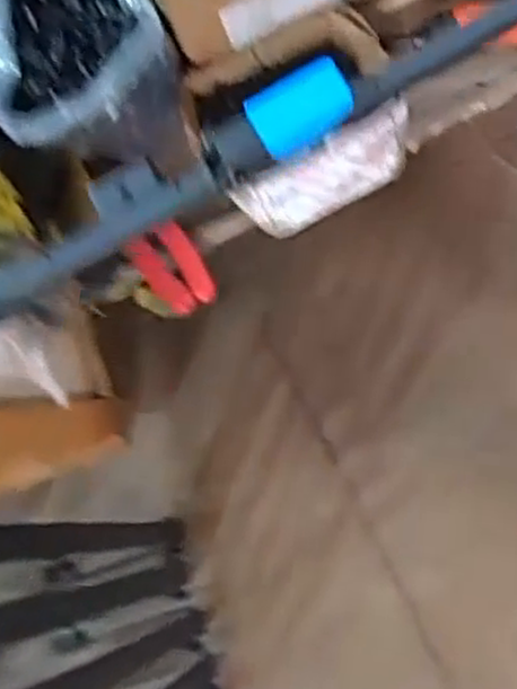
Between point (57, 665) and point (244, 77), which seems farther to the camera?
point (57, 665)

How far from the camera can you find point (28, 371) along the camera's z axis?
559 mm

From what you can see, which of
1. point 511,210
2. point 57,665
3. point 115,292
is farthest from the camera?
point 511,210

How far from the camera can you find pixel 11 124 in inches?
21.48

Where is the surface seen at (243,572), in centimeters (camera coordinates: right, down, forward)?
(-1.8, 33.3, 138.1)

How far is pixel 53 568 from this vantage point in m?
0.875

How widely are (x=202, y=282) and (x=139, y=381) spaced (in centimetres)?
65.6

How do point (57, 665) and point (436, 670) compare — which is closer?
point (57, 665)

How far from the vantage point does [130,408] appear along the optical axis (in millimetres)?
1325

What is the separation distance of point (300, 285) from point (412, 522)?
0.410m

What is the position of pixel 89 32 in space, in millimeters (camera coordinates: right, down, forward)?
(-119, -219, 568)

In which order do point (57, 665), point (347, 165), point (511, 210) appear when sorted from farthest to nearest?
point (511, 210) → point (57, 665) → point (347, 165)

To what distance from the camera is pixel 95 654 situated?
88.8cm

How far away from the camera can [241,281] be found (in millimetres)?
1281

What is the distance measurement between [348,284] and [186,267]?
25.52 inches

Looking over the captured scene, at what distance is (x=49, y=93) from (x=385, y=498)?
964 mm

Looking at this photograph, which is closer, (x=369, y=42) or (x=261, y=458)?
(x=369, y=42)

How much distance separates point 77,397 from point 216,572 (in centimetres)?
35.9

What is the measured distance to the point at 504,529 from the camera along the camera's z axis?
1.347 m

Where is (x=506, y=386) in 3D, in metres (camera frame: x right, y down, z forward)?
(0.388, 0.060, 1.324)

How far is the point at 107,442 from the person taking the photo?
1.207 m

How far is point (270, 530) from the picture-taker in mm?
1381

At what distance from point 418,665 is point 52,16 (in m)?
1.148
